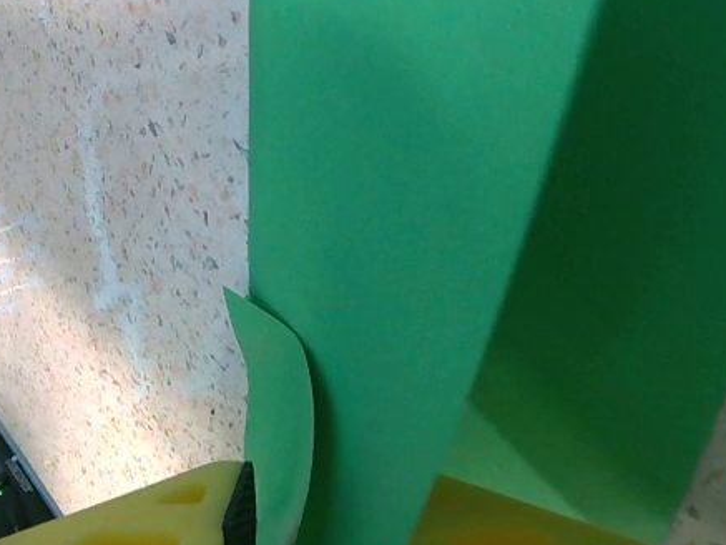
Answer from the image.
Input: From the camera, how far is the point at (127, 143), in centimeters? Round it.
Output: 18 centimeters
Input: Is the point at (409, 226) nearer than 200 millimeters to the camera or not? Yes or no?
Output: Yes
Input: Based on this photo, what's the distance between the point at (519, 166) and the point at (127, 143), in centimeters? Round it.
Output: 13 centimeters
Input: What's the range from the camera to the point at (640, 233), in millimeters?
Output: 74 millimeters
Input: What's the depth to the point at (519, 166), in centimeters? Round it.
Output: 8 centimeters
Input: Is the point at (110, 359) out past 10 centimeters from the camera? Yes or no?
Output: Yes
